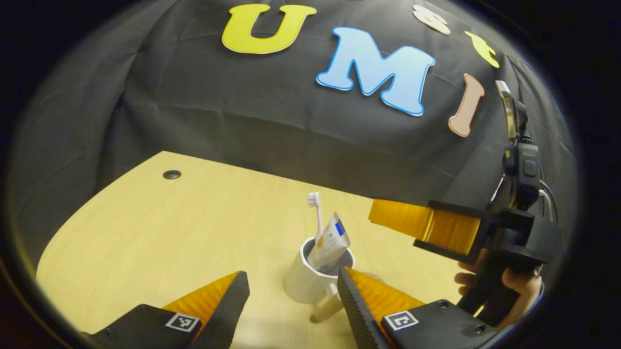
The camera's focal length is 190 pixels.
depth from camera for the wooden desktop at (x=163, y=235)
I need it in mm.
approximately 268 mm
What's the camera depth reading for the toothpaste tube at (x=329, y=243)? I need it in mm.
approximately 204 mm
Which one's nearer, the white cup at (x=303, y=277) or the spot at (x=174, y=307)?
the spot at (x=174, y=307)
At what distance from the camera does the spot at (x=353, y=217) appear? I need it in mm.
approximately 557 mm
